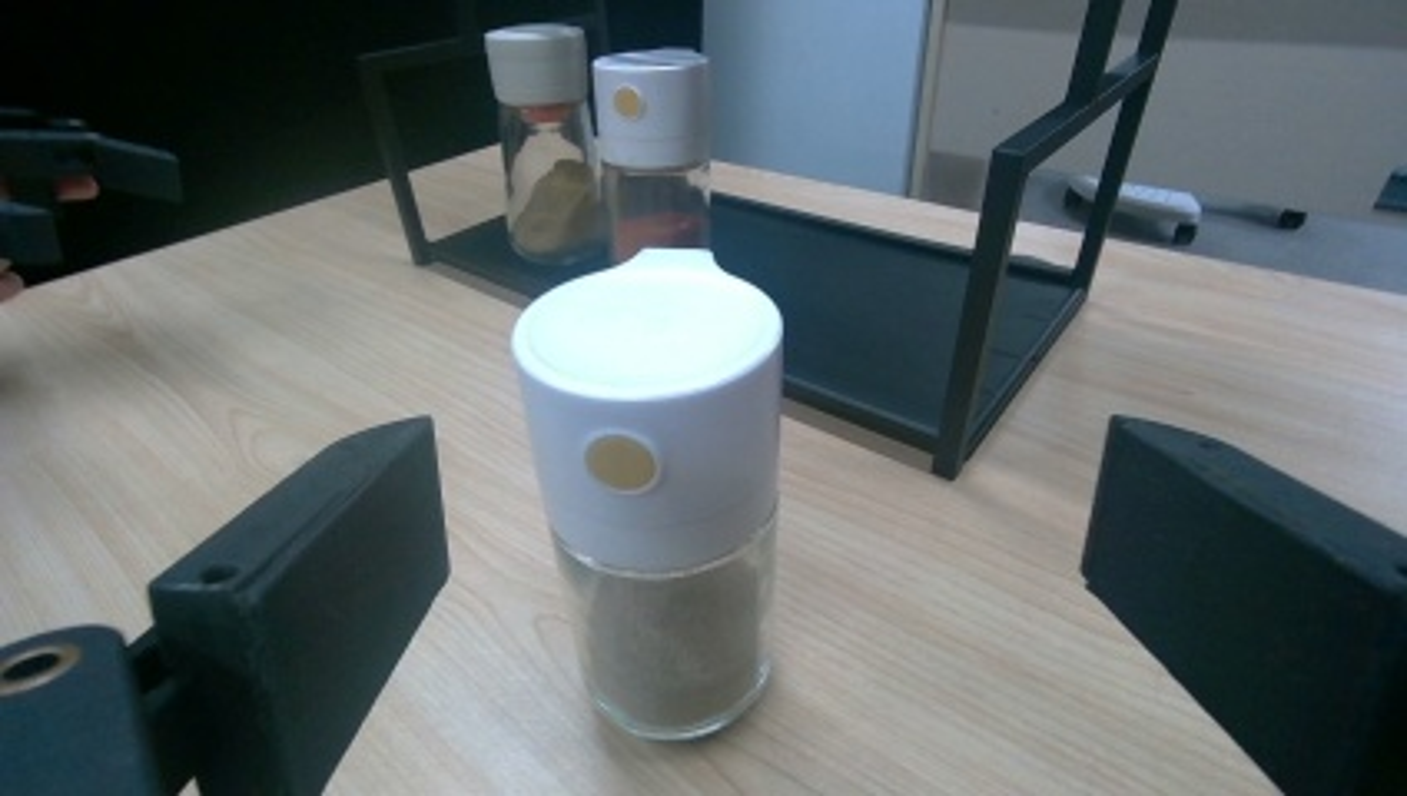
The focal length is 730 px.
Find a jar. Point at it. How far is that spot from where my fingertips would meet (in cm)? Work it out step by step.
Where the fingertips would meet: pixel (760, 441), depth ≈ 11.2 cm
Jar: pixel (658, 512), depth ≈ 14.6 cm
Ahead = object depth - fingertip depth = 14.6 - 11.2 = 3.4 cm
Right of the fingertips ≈ -1.8 cm
Down from the fingertips ≈ 1.6 cm
Total distance = √(ahead² + right² + down²) = √(3.4² + (-1.8)² + 1.6²) = 4.2 cm
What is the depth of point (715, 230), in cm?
52.8
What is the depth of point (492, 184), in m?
0.688
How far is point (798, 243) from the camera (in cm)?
50.0
